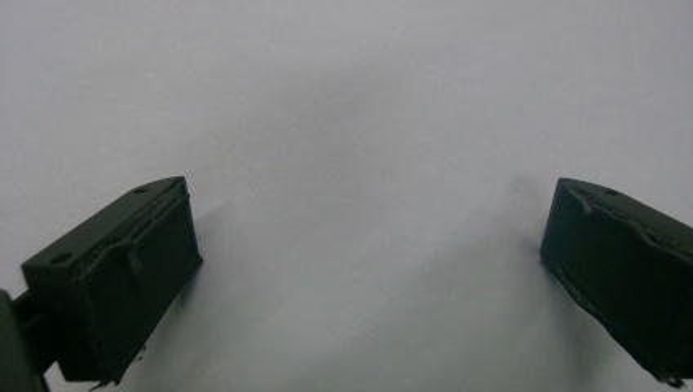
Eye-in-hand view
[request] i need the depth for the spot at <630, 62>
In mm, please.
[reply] I'd say 122 millimeters.
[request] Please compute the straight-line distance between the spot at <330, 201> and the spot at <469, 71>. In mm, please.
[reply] I get 67 millimeters.
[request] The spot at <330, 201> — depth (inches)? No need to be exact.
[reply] Maybe 4 inches.
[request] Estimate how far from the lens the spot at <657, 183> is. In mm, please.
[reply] That's 104 millimeters.
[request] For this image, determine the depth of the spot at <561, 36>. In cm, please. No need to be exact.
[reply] Looks like 13 centimeters.
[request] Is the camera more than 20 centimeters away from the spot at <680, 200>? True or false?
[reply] false
